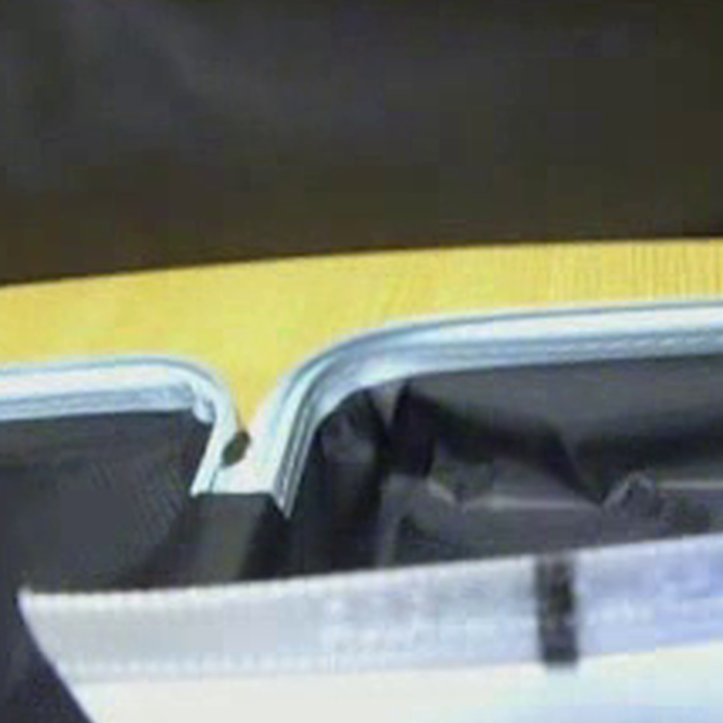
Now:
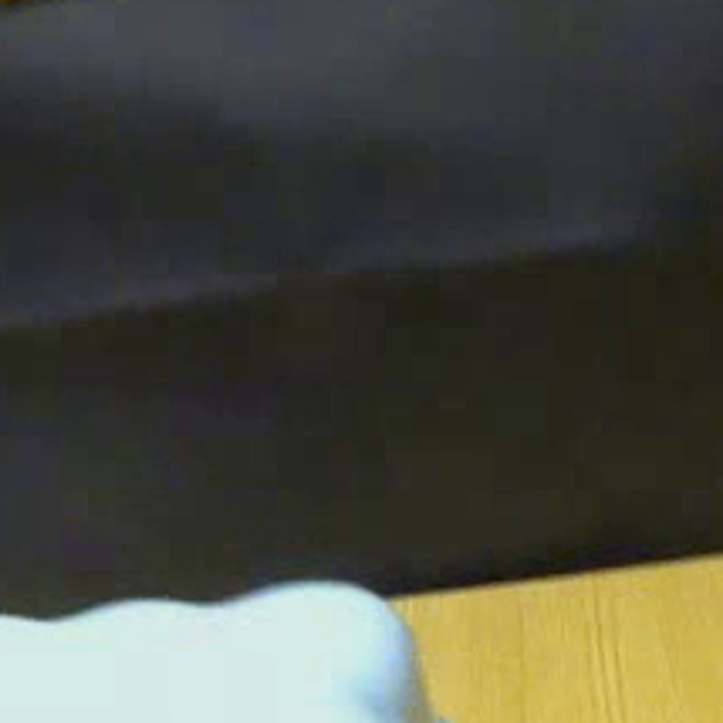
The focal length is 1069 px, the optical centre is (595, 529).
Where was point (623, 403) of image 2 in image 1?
out of view
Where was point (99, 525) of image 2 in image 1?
[451, 137]
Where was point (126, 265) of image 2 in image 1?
out of view
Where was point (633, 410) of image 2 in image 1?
out of view
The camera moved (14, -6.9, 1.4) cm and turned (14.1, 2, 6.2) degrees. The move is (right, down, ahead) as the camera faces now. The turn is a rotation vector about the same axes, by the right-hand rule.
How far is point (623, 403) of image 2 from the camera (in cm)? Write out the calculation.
Match in image 1: out of view, so can't triangulate
Estimated depth: about 45.6 cm
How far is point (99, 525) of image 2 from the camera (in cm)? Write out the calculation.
Match in image 1: (451, 137)
Lens distortion: too large to triangulate
Estimated depth: about 46.0 cm
